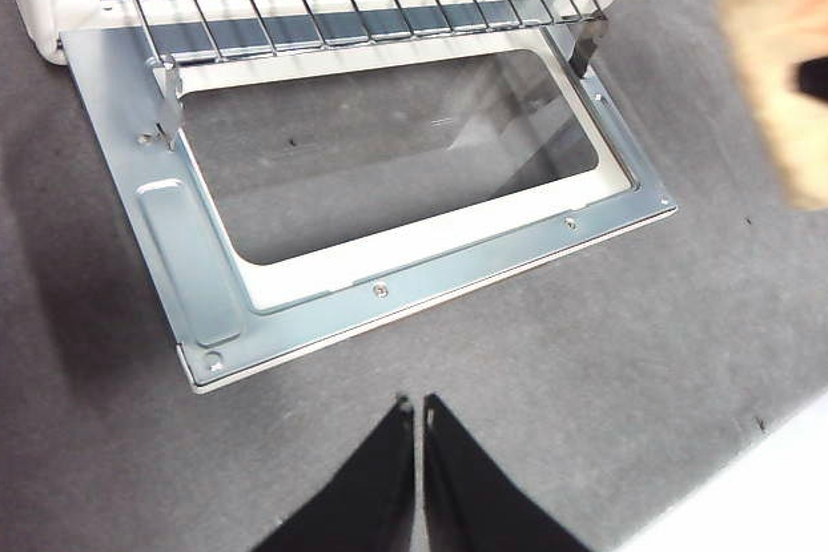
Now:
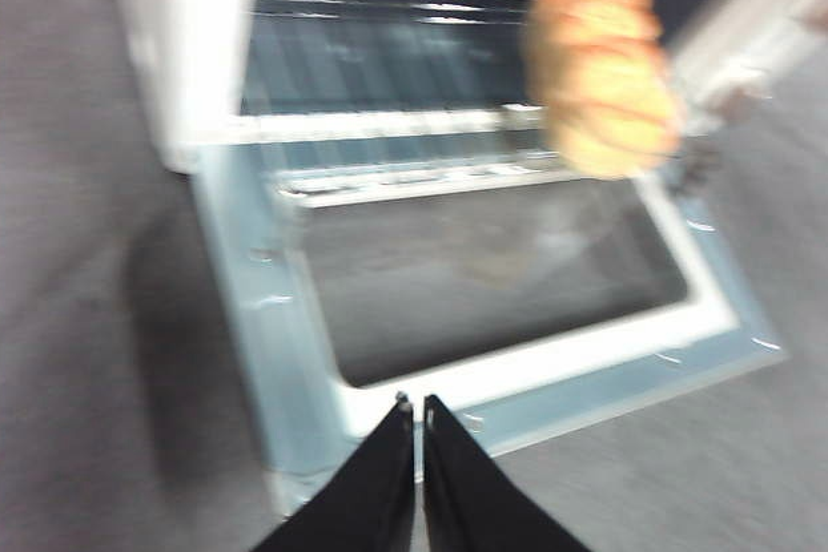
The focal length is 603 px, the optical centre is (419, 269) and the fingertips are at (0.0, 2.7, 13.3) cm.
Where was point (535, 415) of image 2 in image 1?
[441, 276]
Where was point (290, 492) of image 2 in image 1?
[195, 363]
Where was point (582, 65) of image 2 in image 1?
out of view
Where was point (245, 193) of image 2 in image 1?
[128, 77]
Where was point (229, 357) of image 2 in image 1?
[127, 250]
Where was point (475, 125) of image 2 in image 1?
[370, 3]
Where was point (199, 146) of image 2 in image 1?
[72, 29]
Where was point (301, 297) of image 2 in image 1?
[196, 179]
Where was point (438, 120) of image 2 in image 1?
out of view
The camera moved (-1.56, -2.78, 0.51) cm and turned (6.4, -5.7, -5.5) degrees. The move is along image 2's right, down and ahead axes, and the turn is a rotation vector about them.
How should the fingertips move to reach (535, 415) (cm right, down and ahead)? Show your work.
Same point in image 1: (441, 276)
Lens distortion: small
Corrected for the turn = (441, 276) rotated by (-6.4, 5.7, 5.5) degrees = (498, 349)
Disparity in y = 349 - 415 = -66 px
Pixels from centre = 349 - 269 = 80 px
Depth = (focal length * move down - pixels from centre * move ahead) / disparity = (603 * (-2.78) - 80 * 0.51) / (-66) = (-1676.34 - 40.8) / (-66) = -1717.14 / (-66) = 26.0 cm
Right of the camera = (x - centre x) * depth / focal length = (535 - 419) * 26.0 / 603 = 5.0 cm
Down from the camera = (y - centre y) * depth / focal length = (415 - 269) * 26.0 / 603 = 6.3 cm
From the fingertips = (right, down, depth) - fingertips = (5.0, 6.3, 26.0) - (0.0, 2.7, 13.3) = (5.0, 3.6, 12.7) cm
Would the fingertips close on that exact spot? no
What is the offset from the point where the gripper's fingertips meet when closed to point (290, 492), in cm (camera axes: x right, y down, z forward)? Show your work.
Same point in image 1: (195, 363)
Lens distortion: small
Corrected for the turn = (195, 363) rotated by (-6.4, 5.7, 5.5) degrees = (246, 410)
Disparity in y = 410 - 492 = -82 px
Pixels from centre = 410 - 269 = 141 px
Depth = (focal length * move down - pixels from centre * move ahead) / disparity = (603 * (-2.78) - 141 * 0.51) / (-82) = (-1676.34 - 71.91) / (-82) = -1748.25 / (-82) = 21.3 cm
Right of the camera = (x - centre x) * depth / focal length = (290 - 419) * 21.3 / 603 = -4.6 cm
Down from the camera = (y - centre y) * depth / focal length = (492 - 269) * 21.3 / 603 = 7.9 cm
From the fingertips = (right, down, depth) - fingertips = (-4.6, 7.9, 21.3) - (0.0, 2.7, 13.3) = (-4.6, 5.2, 8.0) cm
Would the fingertips close on that exact spot? no
